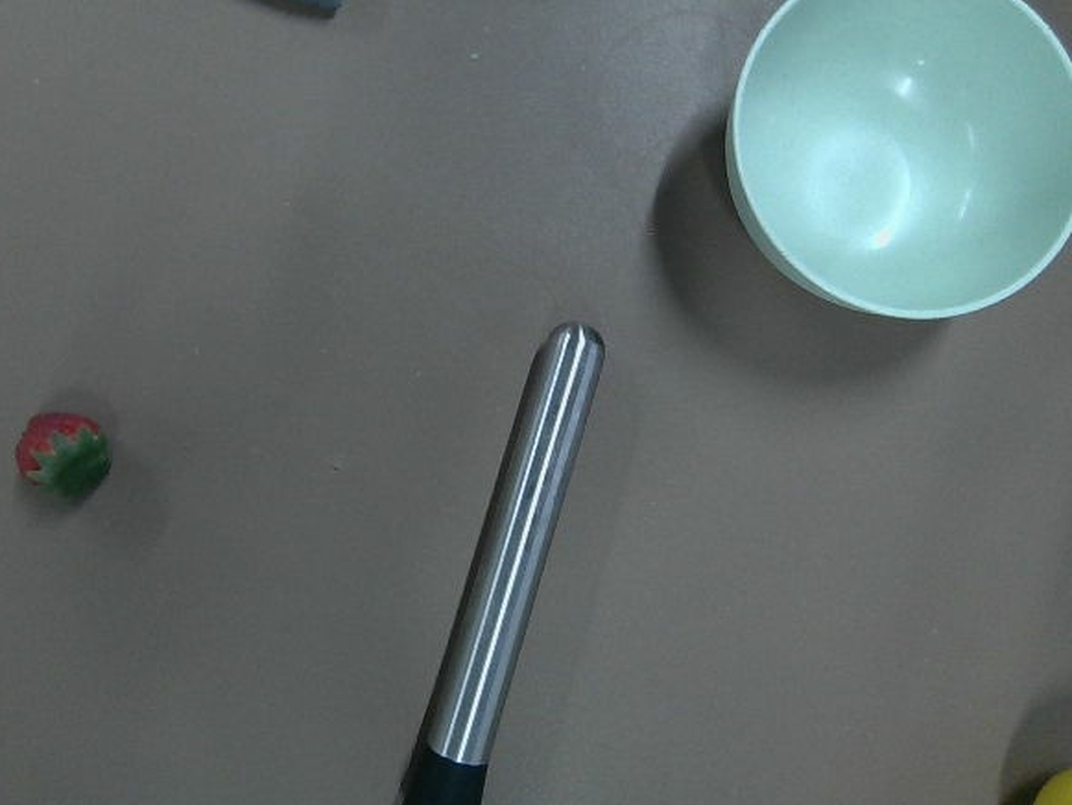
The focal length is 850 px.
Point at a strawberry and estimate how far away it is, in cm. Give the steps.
Position in the image: (61, 453)
Opposite edges: (50, 488), (79, 416)
Span in pixels = √((79 − 50)² + (488 − 416)²) = 78 px
Actual span ≈ 2.8 cm
Depth = focal length × actual span / span in pixels = 850 × 2.8 / 78 = 30.5 cm
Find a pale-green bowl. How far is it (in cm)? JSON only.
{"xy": [901, 120], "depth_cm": 35.1}
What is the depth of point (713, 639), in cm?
34.6
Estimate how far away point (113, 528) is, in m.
0.340
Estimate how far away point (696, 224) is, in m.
0.358
